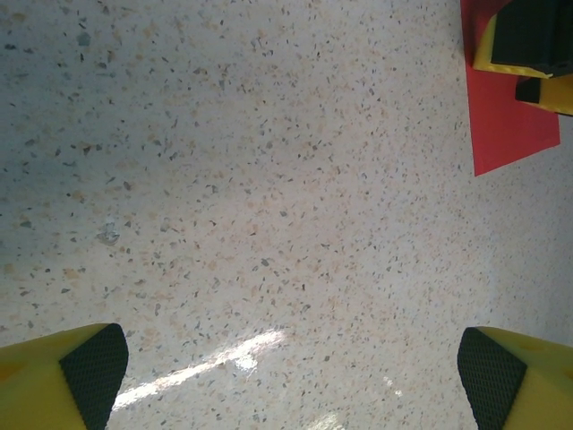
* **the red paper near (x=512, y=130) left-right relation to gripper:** Right.
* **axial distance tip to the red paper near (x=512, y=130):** 27 centimeters.
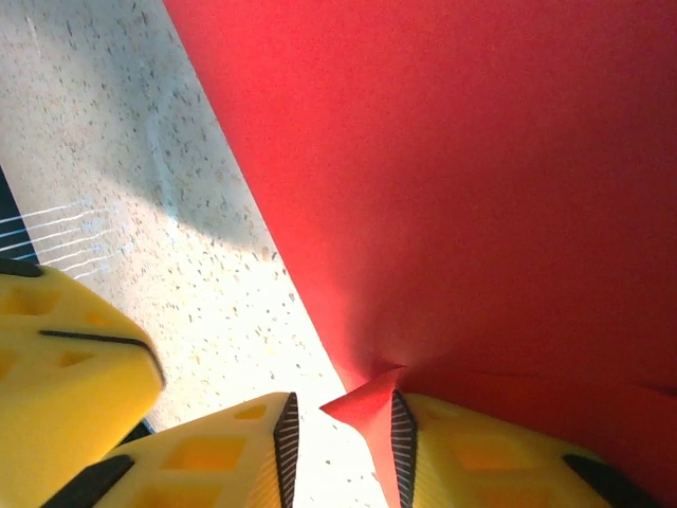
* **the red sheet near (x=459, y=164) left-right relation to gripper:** Right.
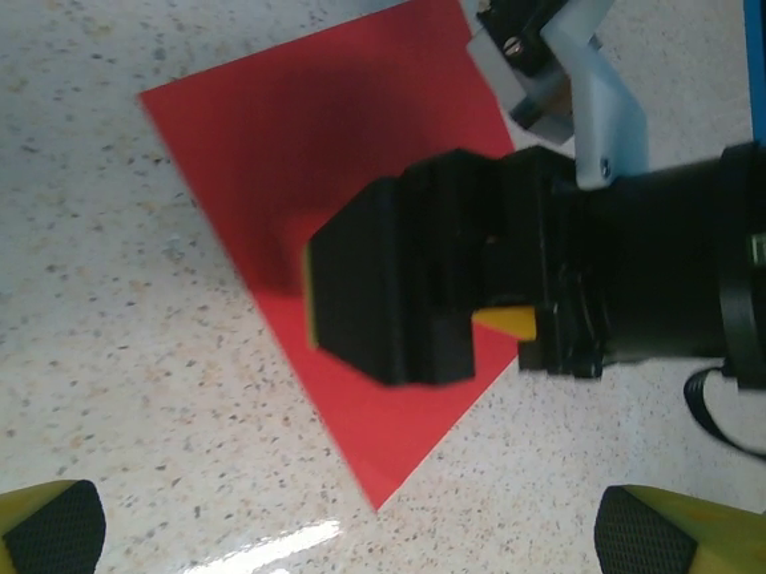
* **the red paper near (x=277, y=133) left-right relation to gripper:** Left.
